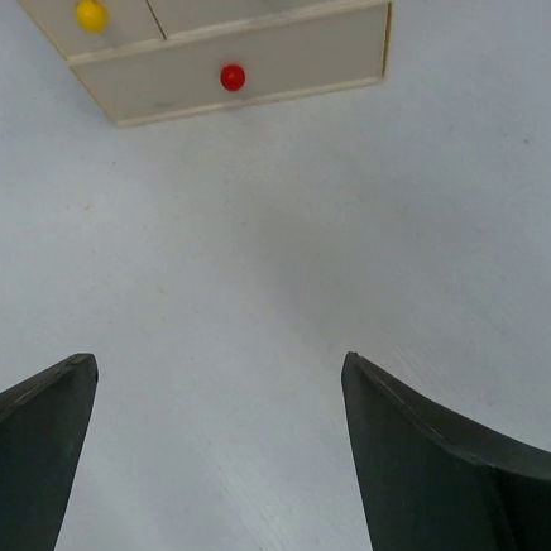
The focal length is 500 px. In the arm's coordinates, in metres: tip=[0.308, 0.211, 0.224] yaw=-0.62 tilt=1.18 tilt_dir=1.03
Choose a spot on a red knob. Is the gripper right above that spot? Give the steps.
Red knob: at (231, 76)
Where the gripper would land: (287, 416)
Offset right in the image ≈ -0.029 m
Offset up in the image ≈ 0.242 m
Image right, in the arm's axes = (cos(yaw), sin(yaw)) = (cos(-0.62), sin(-0.62)) = (0.814, -0.581)
Image up, in the arm's axes = (-sin(yaw), cos(yaw)) = (0.581, 0.814)
Move = offset right × image right + offset up × image up = -0.029 × (0.814, -0.581) + 0.242 × (0.581, 0.814) = (0.117, 0.214) m
Goal = tip + move = (0.308, 0.211) + (0.117, 0.214) = (0.425, 0.425) m
Distance to move = √(0.117² + 0.214²) = 0.244 m
Lined up (within 0.02 m)? 0.244 ≥ 0.02, so no
